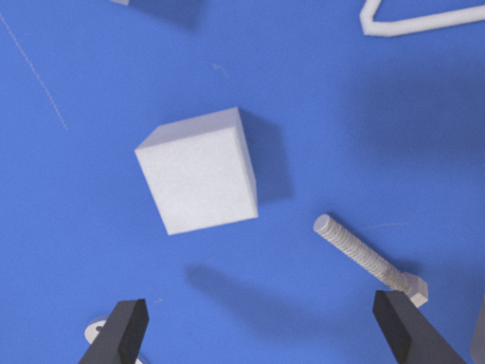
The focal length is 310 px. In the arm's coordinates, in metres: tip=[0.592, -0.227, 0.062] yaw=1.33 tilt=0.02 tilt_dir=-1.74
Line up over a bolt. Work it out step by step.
Bolt: at (372, 261)
Spot straight below the gripper: (257, 253)
Gap right in the image ~ 0.044 m
Gap up in the image ~ 0.002 m
Image right, in the arm's axes = (cos(yaw), sin(yaw)) = (cos(1.33), sin(1.33)) = (0.238, 0.971)
Image up, in the arm's axes = (-sin(yaw), cos(yaw)) = (-0.971, 0.238)
Move = gap right * image right + gap up * image up = 0.044 * (0.238, 0.971) + 0.002 * (-0.971, 0.238) = (0.009, 0.043) m
Target = tip + move = (0.592, -0.227) + (0.009, 0.043) = (0.601, -0.184) m
Length of the move = sqrt(0.009**2 + 0.043**2) = 0.044 m
Lined up before the move (within 0.02 m)? 0.044 >= 0.02, so no
